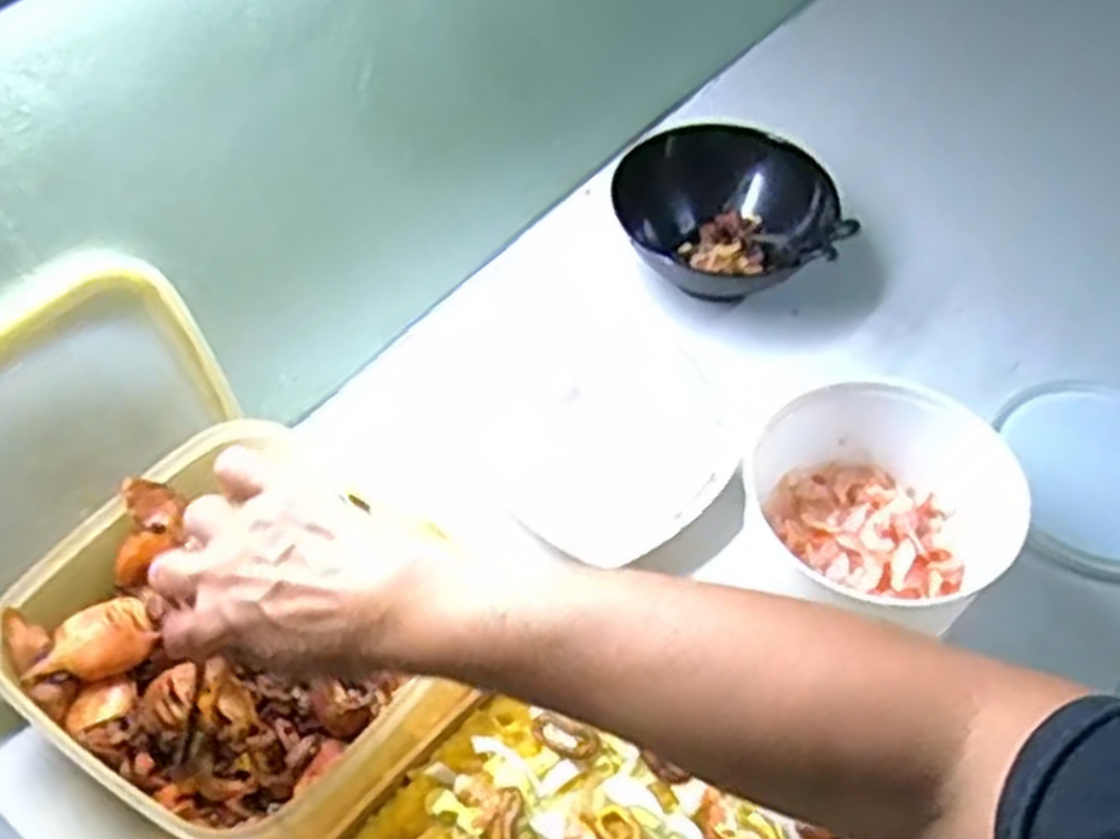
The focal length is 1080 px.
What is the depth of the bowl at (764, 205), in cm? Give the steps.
Edge pixels: (618, 221), (858, 222)
Real size ≈ 18.0 cm
Apparent size = √((858 − 618)² + (222 − 221)²) = 240 px
Depth = focal length × real size ÷ apparent size = 1080 × 18.0 ÷ 240 = 81.0 cm
